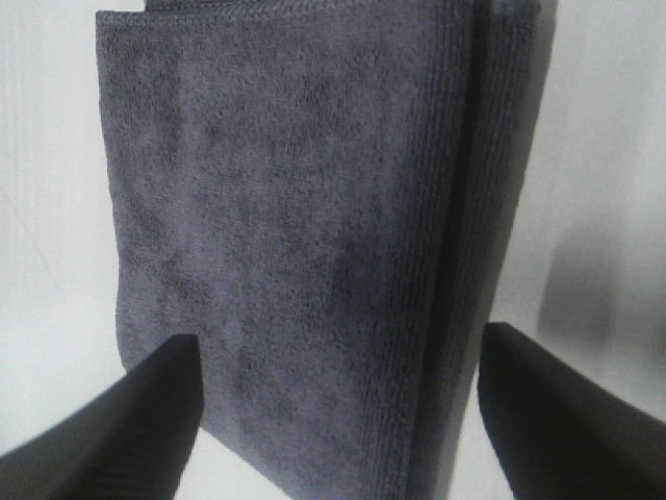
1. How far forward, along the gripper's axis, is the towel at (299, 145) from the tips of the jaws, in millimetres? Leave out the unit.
46
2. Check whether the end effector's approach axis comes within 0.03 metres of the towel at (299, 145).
No
